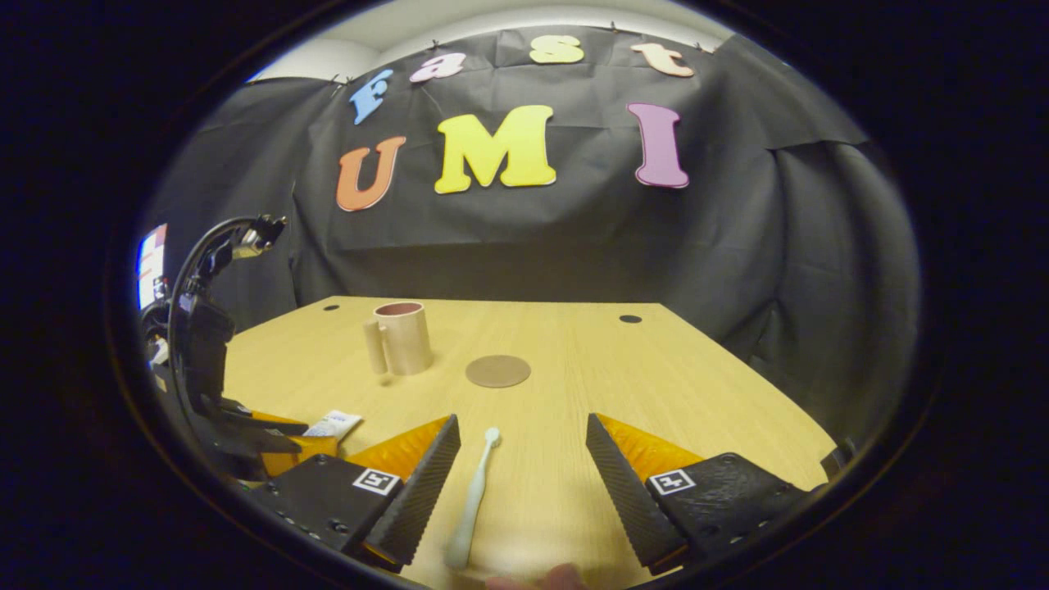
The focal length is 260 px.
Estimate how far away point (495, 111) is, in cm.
60.1
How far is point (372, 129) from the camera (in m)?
0.682
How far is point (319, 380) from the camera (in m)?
0.276
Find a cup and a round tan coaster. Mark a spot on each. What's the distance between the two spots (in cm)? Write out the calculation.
Cup: at (395, 330), depth ≈ 30.5 cm
Round tan coaster: at (501, 369), depth ≈ 34.6 cm
Gap across the image ≈ 14.8 cm
Depth gap = 34.6 - 30.5 = 4.1 cm
Total distance = √(gap across the image² + depth gap²) = √(14.8² + 4.1²) = 15.4 cm
